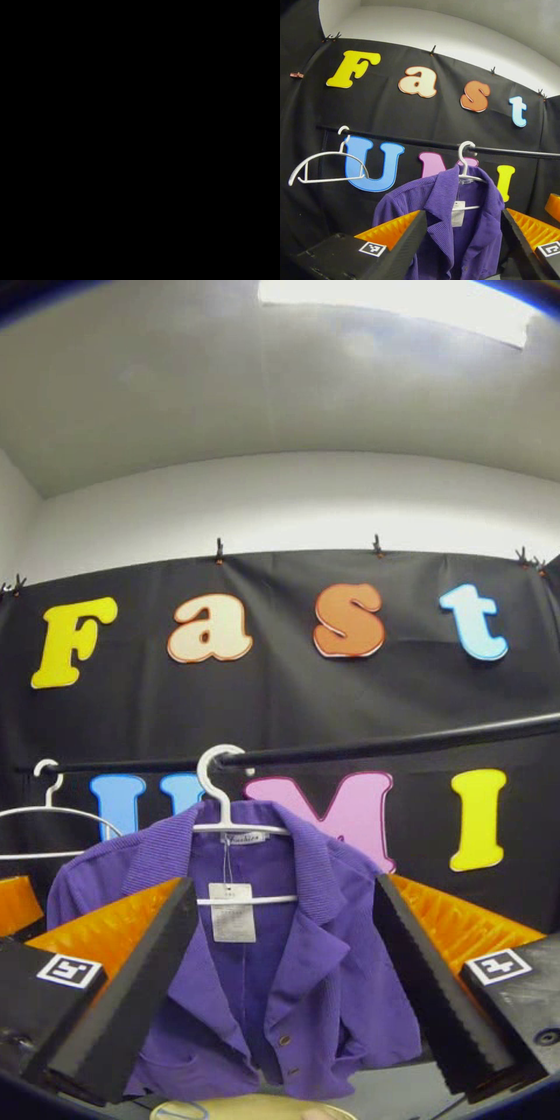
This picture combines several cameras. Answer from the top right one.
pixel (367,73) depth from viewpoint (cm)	88.2
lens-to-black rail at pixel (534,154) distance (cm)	30.7
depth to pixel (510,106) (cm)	99.7
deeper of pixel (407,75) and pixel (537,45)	pixel (537,45)
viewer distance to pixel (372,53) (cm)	90.2
